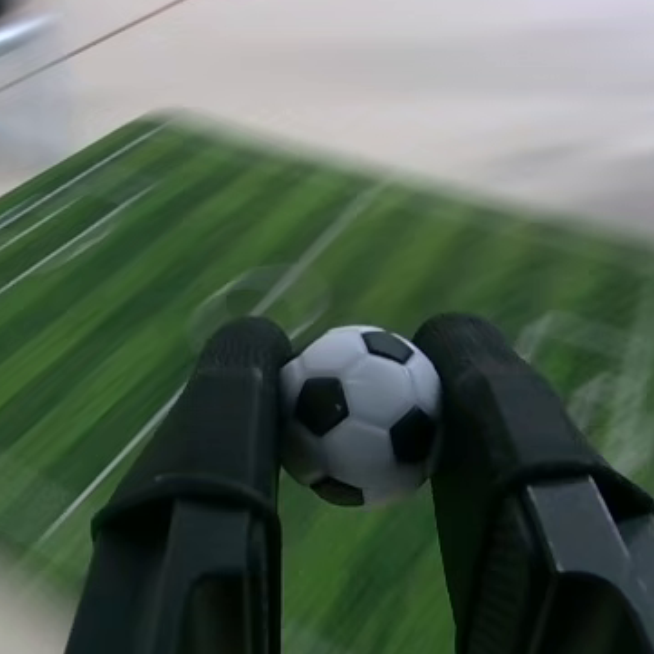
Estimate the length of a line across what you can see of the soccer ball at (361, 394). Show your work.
Actual span ≈ 2.1 cm
Opposite edges: (361, 327), (361, 504)
Span in pixels = 504 - 327 = 177 px
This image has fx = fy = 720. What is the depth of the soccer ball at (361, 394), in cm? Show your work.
Distance = focal length × actual span / span in pixels = 720 × 2.1 / 177 = 8.5 cm
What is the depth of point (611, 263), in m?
0.237
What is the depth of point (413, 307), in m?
0.219
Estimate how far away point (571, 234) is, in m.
0.252
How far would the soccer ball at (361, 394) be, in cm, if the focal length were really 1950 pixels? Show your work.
Distance = focal length × actual span / span in pixels = 1950 × 2.1 / 177 = 23.1 cm
